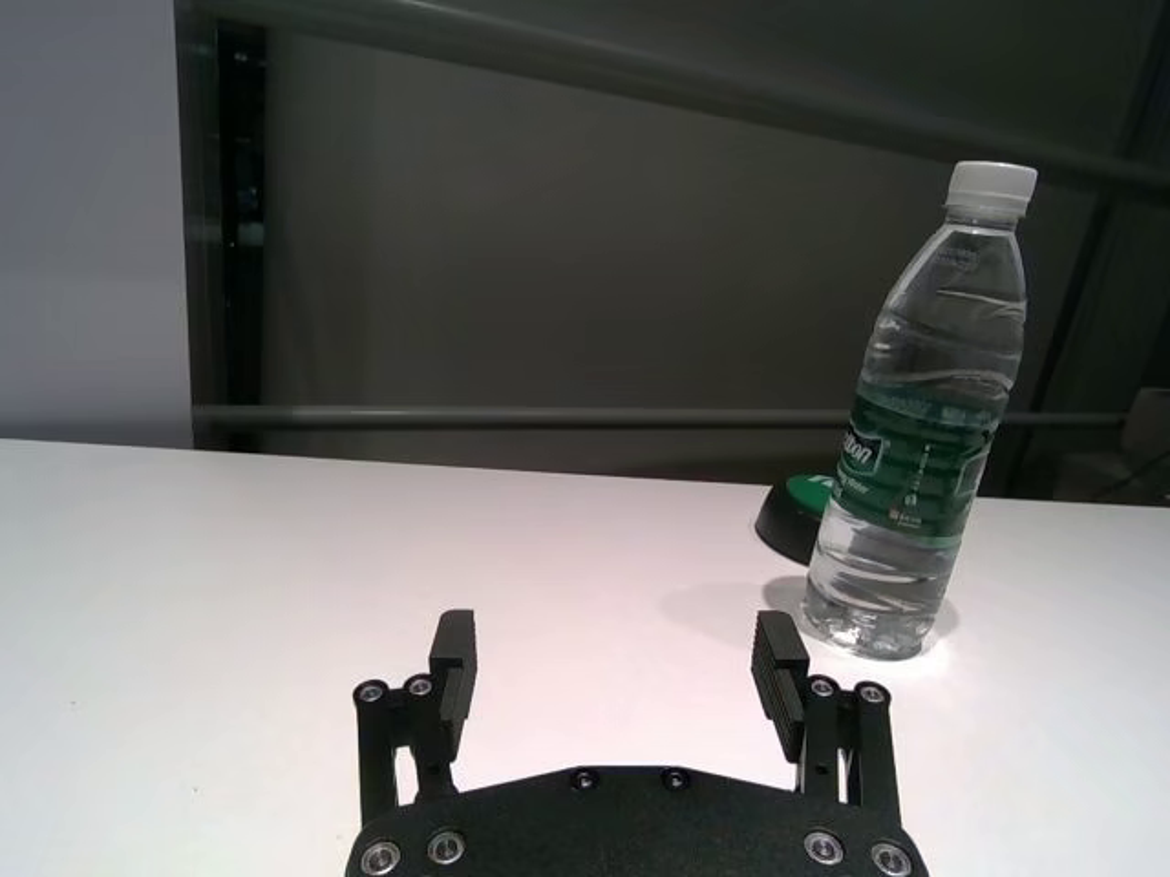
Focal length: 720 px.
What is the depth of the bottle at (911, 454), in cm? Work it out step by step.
Actual size ≈ 21.1 cm
Endpoints: (851, 649), (1002, 164)
Size in the image = sqrt((1002 - 851)^2 + (649 - 164)^2) = 508 px
Depth = focal length * actual size / size in the image = 720 * 21.1 / 508 = 29.9 cm
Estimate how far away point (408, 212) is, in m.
0.796
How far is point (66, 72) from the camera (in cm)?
37.2
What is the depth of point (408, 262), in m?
0.815
